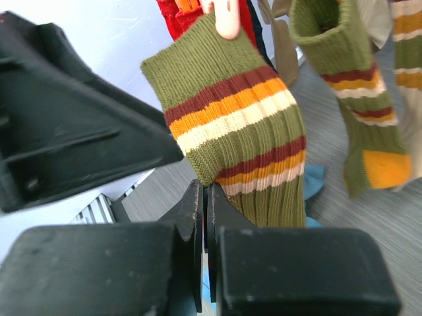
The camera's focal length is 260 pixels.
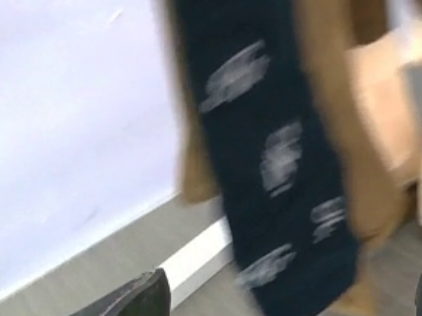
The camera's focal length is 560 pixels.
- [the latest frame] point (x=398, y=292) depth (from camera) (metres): 0.391
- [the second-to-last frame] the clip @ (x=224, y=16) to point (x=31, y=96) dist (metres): 0.099
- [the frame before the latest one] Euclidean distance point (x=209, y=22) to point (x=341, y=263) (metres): 0.135
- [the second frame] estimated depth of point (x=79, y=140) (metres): 0.574
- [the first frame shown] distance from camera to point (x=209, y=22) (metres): 0.136
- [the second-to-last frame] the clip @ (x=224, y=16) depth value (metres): 0.131
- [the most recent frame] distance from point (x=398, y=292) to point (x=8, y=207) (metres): 0.371
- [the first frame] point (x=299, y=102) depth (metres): 0.544
